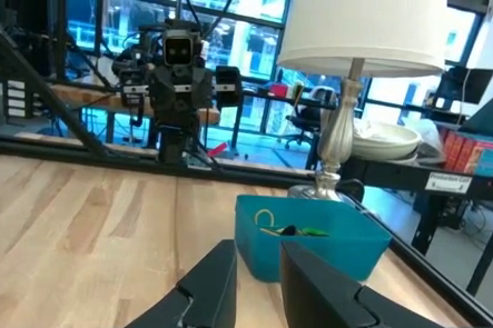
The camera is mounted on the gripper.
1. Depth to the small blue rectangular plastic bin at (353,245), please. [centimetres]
44.0
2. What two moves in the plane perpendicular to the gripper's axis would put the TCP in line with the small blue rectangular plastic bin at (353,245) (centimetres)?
right by 13.7; down by 15.2
